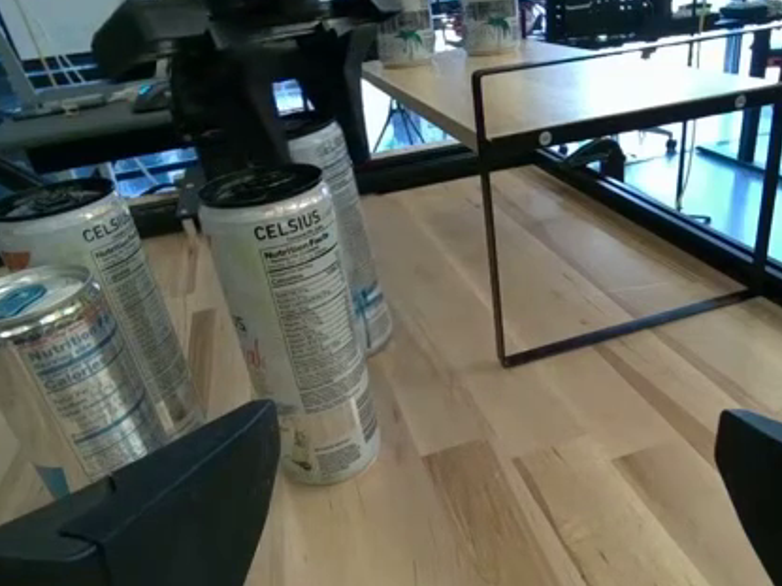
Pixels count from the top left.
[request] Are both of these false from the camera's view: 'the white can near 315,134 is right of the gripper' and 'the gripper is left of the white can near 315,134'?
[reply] yes
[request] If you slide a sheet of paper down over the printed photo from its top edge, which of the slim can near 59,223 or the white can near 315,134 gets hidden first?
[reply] the white can
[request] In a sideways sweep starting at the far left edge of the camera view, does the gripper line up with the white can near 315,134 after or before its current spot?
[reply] before
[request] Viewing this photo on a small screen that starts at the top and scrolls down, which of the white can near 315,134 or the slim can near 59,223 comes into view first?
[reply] the white can
